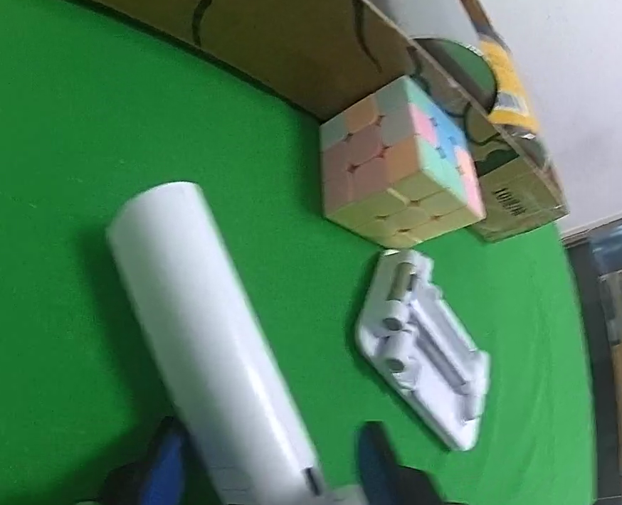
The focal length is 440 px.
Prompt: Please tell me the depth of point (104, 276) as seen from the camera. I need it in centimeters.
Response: Roughly 11.9 centimeters.

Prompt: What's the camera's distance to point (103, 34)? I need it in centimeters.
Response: Maybe 14.7 centimeters.

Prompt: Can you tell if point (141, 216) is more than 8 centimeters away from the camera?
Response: Yes.

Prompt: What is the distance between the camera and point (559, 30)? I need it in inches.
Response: That's 40.4 inches.

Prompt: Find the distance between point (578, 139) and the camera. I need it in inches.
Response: Its depth is about 57.8 inches.

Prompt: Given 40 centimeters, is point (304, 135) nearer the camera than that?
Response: Yes.

